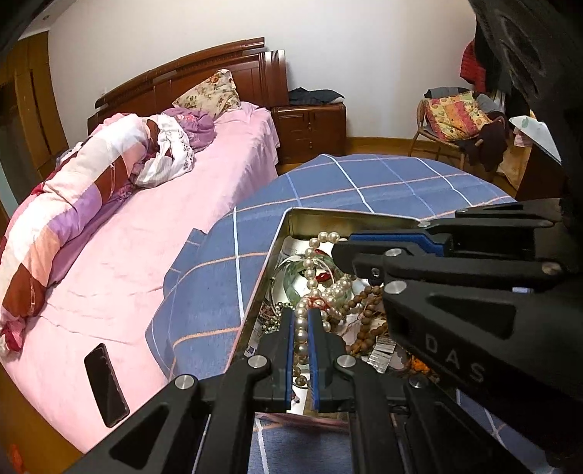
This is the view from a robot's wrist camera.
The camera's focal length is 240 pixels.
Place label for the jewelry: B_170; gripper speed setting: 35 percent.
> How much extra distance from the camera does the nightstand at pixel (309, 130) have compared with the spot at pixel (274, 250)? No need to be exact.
1399 mm
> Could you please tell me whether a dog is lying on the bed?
No, there is no dog lying on the bed.
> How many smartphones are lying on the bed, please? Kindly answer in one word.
One
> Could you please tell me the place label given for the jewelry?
The place label given for the jewelry is B_170.
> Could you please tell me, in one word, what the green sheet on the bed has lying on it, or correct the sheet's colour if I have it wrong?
Pink
